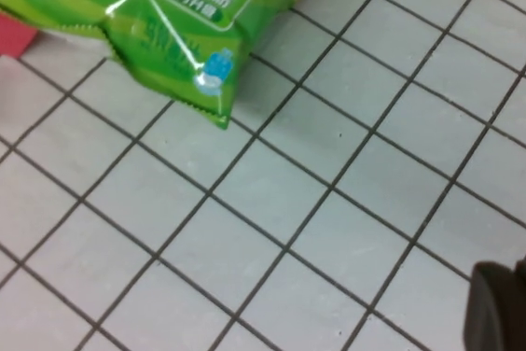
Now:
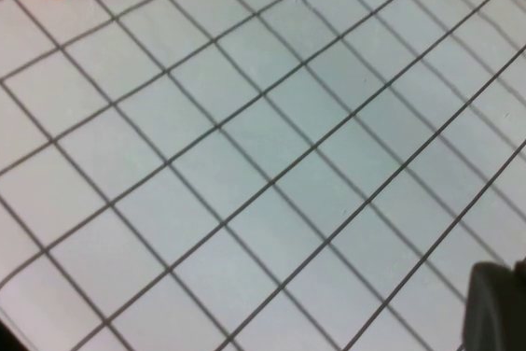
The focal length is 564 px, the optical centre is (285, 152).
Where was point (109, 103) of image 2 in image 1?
[17, 263]
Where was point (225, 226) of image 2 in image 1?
out of view
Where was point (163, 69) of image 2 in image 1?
[78, 198]
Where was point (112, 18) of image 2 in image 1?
[9, 148]
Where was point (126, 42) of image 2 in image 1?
[29, 176]
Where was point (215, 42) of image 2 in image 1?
[138, 141]
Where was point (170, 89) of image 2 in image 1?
[90, 222]
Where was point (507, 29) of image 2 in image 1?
out of view
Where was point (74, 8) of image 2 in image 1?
out of view
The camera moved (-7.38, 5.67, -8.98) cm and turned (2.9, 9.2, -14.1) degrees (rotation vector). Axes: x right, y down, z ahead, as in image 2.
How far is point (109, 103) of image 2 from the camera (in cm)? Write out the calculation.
In image 1: (17, 263)
Lens distortion: small
Without the rotation = (17, 263) rotated by (-2.9, -9.2, 14.1) degrees = (-132, 217)
Shift in x = -132 − 109 = -241 px
Pixels from centre = -132 − 285 = -417 px
Depth = (focal length × move right − pixels from centre × move ahead) ÷ shift = (564 × (-7.38) − (-417) × (-8.98)) ÷ (-241) = (-4162.32 − 3744.66) ÷ (-241) = -7906.98 ÷ (-241) = 32.8 cm
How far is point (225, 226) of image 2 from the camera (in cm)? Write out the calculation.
In image 1: out of view, so can't triangulate
Estimated depth ≈ 31.9 cm
